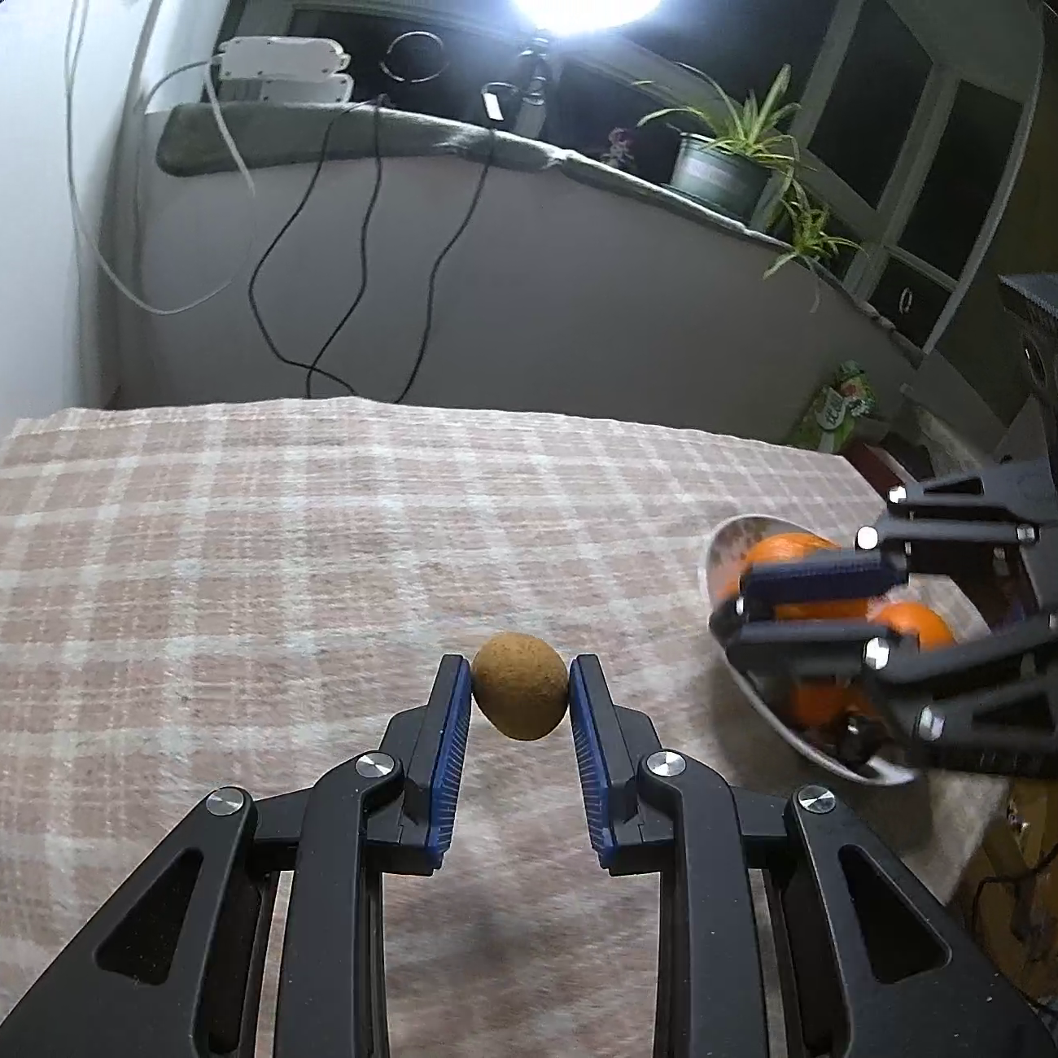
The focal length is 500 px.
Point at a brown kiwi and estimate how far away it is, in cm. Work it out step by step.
Position in the image: (518, 686)
Edge pixels: (519, 633), (519, 740)
Span in the image = 740 - 633 = 107 px
Physical span ≈ 2.7 cm
Depth = focal length × physical span / span in the image = 500 × 2.7 / 107 = 12.6 cm
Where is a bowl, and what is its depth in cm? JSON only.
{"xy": [717, 554], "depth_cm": 24.4}
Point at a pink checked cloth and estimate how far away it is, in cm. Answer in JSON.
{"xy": [245, 570], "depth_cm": 18.8}
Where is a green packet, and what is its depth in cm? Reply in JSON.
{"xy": [842, 406], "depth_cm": 83.9}
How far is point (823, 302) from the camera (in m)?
0.714
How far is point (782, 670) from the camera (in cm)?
13.1
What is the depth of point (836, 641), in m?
0.120
